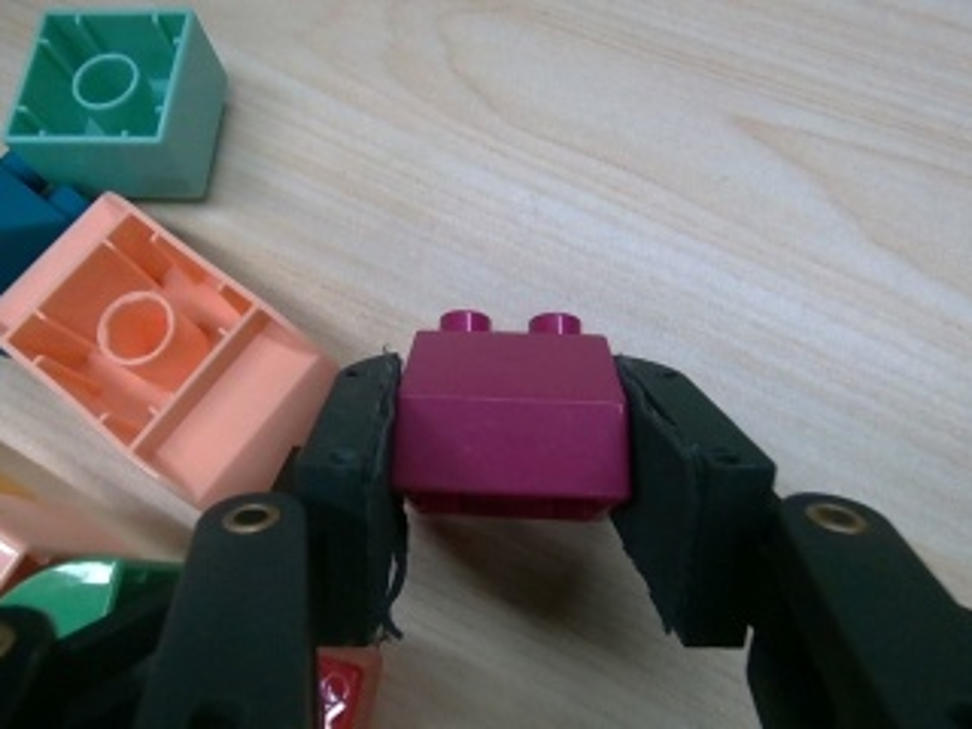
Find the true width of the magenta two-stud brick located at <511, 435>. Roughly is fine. 3 centimeters
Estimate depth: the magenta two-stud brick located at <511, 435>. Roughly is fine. 8 centimeters
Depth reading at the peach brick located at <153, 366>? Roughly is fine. 11 centimeters
